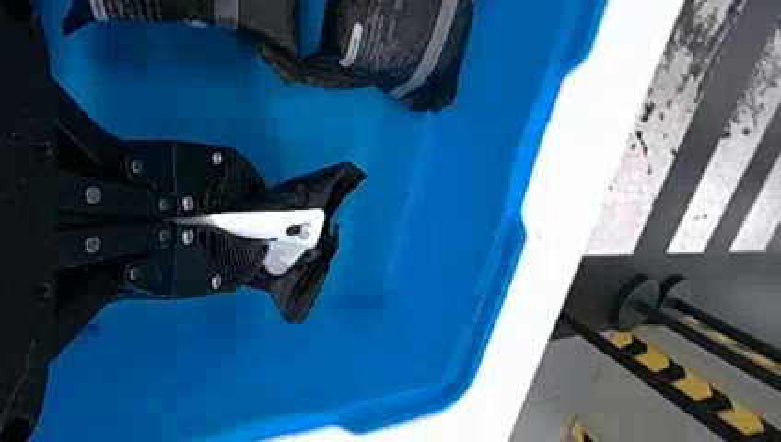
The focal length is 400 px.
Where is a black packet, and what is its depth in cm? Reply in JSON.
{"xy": [391, 41], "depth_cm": 17.5}
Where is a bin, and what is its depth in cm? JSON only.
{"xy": [185, 371], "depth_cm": 19.8}
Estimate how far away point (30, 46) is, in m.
0.082
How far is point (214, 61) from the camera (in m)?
0.187
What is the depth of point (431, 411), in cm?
23.1
